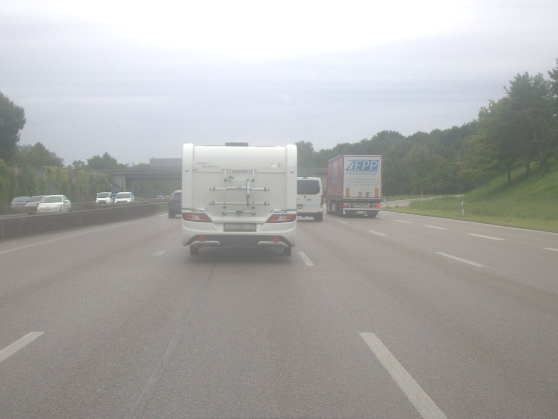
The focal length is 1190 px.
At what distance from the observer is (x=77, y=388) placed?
923cm

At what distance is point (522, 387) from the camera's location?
30.9 ft

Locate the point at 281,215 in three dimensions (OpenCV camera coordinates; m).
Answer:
(0.04, 0.12, 24.01)

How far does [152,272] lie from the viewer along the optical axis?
21.8 m

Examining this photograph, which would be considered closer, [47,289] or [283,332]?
[283,332]

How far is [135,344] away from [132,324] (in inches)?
65.9

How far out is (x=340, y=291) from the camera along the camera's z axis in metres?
18.3

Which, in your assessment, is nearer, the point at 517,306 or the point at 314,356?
the point at 314,356

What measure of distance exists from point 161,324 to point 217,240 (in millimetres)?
10447

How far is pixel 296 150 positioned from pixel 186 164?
7.46ft

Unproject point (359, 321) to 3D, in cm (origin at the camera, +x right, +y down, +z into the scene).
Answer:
(95, 132, 1420)

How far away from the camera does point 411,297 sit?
683 inches

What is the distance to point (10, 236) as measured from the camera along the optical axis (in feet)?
112

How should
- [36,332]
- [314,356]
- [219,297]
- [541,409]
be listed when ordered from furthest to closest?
[219,297] → [36,332] → [314,356] → [541,409]

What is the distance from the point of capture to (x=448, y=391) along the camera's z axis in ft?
30.5

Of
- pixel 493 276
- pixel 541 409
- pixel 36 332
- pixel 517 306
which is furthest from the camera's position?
pixel 493 276

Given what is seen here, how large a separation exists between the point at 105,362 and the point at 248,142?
14183 mm

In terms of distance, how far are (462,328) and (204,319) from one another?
302cm

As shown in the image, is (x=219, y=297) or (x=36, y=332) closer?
(x=36, y=332)

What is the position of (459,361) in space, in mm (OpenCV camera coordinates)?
(1635, 1362, 10844)

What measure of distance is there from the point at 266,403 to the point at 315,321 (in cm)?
547

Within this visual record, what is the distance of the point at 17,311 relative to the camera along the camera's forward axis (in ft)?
47.9

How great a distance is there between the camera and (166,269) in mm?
23002
